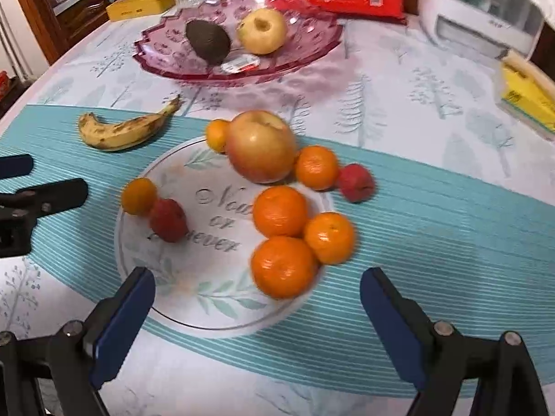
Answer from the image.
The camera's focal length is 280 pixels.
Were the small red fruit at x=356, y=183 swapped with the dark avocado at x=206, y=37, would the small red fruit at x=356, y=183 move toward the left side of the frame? yes
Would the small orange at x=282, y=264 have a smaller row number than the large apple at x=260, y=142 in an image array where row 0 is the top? no
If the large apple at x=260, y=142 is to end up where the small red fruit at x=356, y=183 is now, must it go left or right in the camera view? right
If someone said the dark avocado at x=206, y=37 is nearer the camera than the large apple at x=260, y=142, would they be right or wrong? wrong
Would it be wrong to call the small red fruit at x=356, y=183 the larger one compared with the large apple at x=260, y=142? yes
